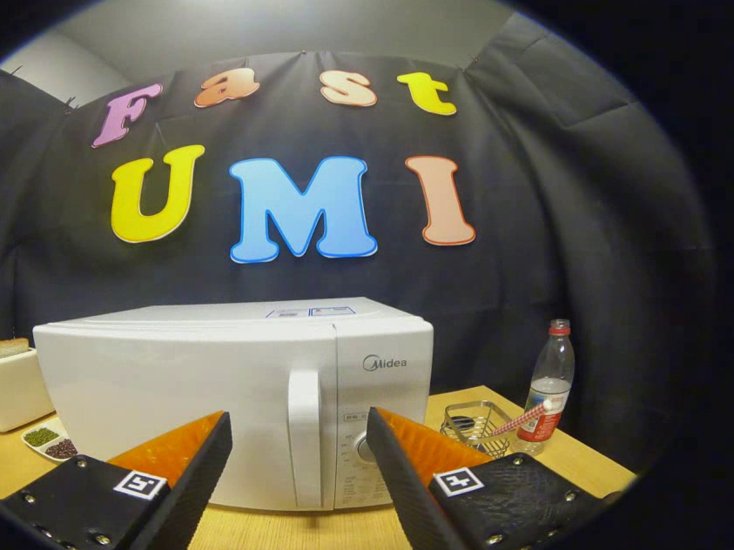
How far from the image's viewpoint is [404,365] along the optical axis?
0.189 metres

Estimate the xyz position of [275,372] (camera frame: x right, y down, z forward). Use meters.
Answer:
(-0.059, 0.075, 0.173)

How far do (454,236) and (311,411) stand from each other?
0.656m

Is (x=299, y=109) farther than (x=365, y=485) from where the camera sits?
Yes

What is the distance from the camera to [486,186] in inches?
30.20

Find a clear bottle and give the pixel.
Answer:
(550,385)

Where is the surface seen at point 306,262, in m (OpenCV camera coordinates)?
(-0.131, -0.033, 0.622)

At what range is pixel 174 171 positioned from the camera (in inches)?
23.00

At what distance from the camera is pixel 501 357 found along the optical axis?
69.7 cm

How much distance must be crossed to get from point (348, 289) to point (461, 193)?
44.8cm

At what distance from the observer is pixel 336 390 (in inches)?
7.08

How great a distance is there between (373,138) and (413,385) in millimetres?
748

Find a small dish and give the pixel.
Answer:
[49, 441]

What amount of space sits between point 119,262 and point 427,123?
1.010 m

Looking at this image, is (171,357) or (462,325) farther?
(462,325)

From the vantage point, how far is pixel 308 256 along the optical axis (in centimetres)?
62.4

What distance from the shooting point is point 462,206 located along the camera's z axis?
742mm

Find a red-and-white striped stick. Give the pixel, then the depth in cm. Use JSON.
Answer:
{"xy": [524, 419], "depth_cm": 23.0}

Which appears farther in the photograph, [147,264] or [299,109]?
[299,109]

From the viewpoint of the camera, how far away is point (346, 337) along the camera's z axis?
0.182m
